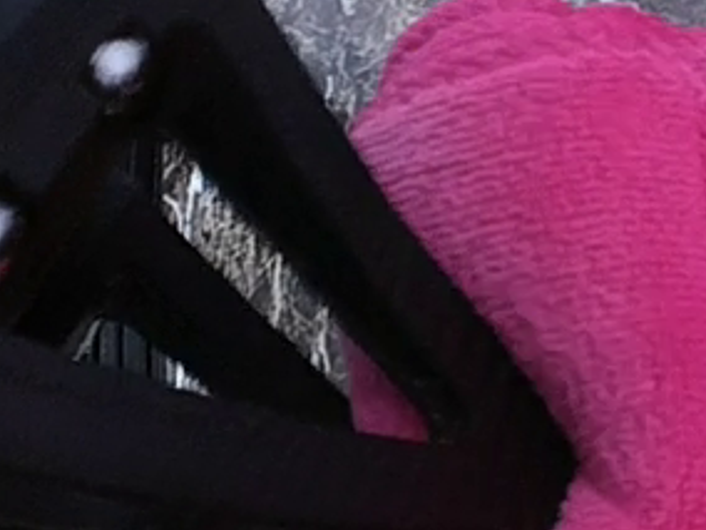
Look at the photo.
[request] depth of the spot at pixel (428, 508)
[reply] Around 0.076 metres
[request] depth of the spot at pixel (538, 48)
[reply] Around 0.100 metres
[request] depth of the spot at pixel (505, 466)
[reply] Around 0.083 metres
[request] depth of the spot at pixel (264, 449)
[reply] Around 0.069 metres
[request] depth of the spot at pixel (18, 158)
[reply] Around 0.064 metres
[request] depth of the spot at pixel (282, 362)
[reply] Around 0.113 metres
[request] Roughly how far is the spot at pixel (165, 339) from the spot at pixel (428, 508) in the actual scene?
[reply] Around 0.056 metres
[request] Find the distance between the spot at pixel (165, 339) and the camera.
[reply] Around 0.120 metres
